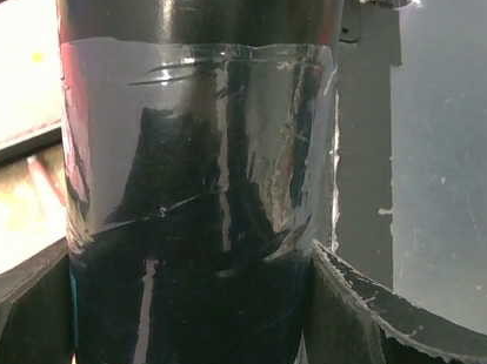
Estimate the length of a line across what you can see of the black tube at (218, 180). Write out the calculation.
Real span: about 5.7 cm
Endpoints: (67, 180), (318, 180)
Span in the image = 318 - 67 = 251 px
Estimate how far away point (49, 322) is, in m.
0.111
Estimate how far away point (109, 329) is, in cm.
10.4
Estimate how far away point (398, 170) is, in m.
0.386
